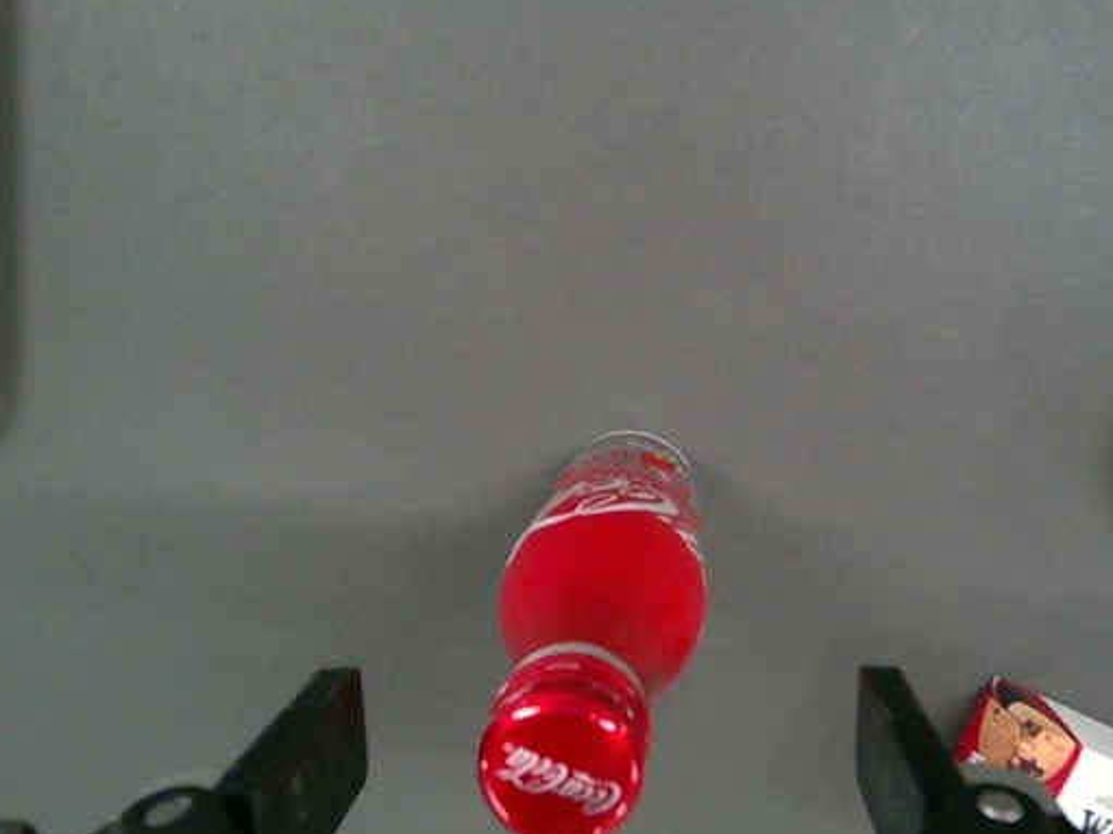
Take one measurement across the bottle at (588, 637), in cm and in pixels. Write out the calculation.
Real size ≈ 4.3 cm
Edges: (503, 626), (690, 651)
Size in pixels = √((690 - 503)² + (651 - 626)²) = 189 px
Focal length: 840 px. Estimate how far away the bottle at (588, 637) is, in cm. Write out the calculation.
Distance from the camera = focal length · real size / size in pixels = 840 · 4.3 / 189 = 19.1 cm
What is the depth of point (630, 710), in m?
0.149
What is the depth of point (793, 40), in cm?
30.1
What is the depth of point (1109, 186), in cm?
30.7
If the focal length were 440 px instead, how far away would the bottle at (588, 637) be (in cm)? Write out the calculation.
Distance from the camera = focal length · real size / size in pixels = 440 · 4.3 / 189 = 10.0 cm
